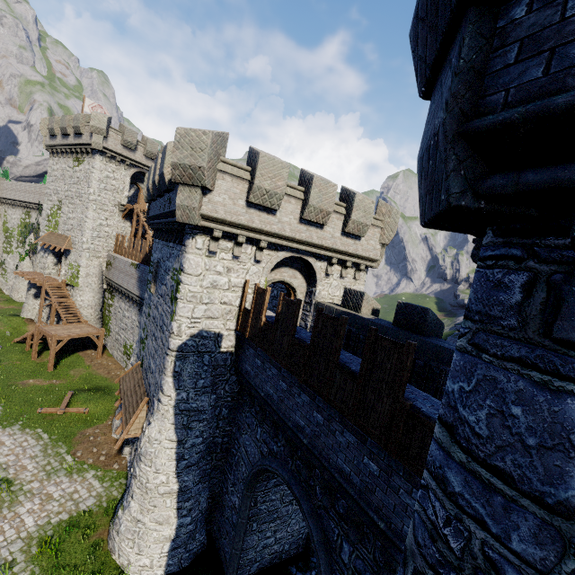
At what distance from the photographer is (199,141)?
9648 mm

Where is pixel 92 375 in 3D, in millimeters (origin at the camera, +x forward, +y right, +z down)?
(25094, -16977, 7724)

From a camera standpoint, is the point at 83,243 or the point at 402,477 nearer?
the point at 402,477

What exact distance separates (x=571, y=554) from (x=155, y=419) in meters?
12.7

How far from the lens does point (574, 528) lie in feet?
5.63

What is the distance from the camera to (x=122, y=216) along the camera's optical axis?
3166 cm

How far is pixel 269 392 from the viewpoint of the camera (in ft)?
32.7

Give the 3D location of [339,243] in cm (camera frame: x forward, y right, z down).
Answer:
(1397, 251, -216)

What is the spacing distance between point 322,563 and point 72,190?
37344 mm

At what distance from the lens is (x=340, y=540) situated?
724cm

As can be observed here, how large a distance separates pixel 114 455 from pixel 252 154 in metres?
18.6

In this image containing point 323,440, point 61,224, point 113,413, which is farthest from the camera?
point 61,224

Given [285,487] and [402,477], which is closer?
[402,477]

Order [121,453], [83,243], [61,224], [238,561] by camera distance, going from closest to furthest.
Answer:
[238,561], [121,453], [83,243], [61,224]

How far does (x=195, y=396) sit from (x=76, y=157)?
31.6 m

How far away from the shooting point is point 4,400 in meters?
20.0

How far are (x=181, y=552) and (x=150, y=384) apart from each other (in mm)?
6973

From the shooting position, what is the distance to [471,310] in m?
2.42

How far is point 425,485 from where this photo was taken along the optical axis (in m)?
2.56

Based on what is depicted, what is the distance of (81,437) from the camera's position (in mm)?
17953

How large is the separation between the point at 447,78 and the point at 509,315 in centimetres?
184

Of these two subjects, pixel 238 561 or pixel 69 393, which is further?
pixel 69 393

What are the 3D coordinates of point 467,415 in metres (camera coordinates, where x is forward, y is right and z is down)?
(2.27, 1.42, 1.01)
